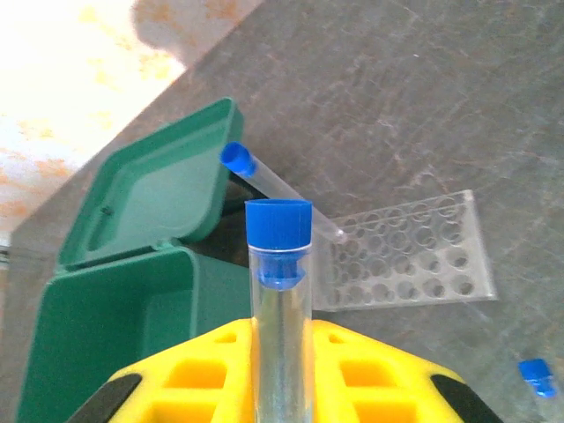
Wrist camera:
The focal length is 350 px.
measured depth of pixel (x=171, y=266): 29.6cm
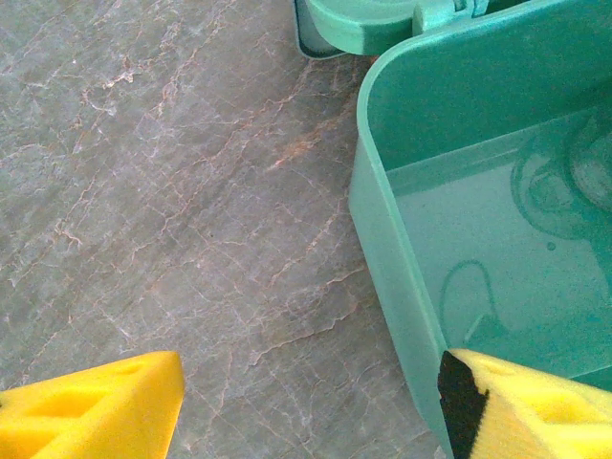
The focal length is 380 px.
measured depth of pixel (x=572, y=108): 21.2cm
